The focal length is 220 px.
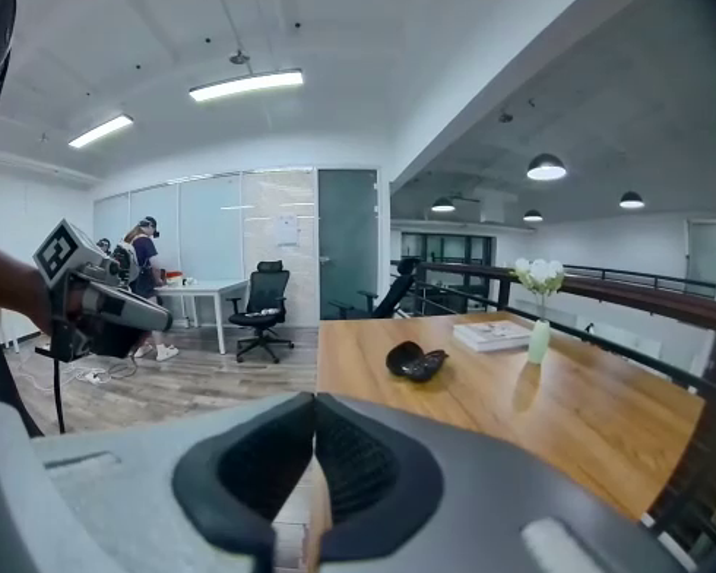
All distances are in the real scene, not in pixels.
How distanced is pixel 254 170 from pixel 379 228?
6.684 ft

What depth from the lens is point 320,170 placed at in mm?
2989

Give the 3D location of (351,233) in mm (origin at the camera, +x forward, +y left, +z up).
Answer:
(3186, 85, 781)

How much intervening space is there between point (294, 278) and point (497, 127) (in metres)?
4.46

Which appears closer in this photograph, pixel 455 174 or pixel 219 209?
pixel 219 209

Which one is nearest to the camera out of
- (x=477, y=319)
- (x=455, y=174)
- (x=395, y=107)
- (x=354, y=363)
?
(x=354, y=363)

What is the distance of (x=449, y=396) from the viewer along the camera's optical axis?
0.47m

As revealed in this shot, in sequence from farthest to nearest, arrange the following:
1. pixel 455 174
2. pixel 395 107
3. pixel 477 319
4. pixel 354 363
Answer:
pixel 455 174 → pixel 395 107 → pixel 477 319 → pixel 354 363

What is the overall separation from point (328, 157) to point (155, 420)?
3.58m

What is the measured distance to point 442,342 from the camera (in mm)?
778

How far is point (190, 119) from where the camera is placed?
237.5cm

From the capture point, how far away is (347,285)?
327.2 centimetres

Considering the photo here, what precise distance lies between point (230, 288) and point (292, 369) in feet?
3.90

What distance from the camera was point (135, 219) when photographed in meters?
2.45

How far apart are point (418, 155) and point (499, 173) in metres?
4.38

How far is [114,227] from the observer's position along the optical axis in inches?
92.85

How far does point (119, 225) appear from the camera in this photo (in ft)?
7.81

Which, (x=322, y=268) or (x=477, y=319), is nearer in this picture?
(x=477, y=319)

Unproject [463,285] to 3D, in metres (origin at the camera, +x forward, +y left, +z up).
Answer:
(6.788, -3.331, 0.021)

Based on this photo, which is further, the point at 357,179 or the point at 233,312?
the point at 357,179

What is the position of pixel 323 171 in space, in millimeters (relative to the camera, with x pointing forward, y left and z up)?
(3002, 463, 1699)

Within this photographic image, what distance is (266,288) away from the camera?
247.8 centimetres

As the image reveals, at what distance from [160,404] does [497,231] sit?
7627 mm
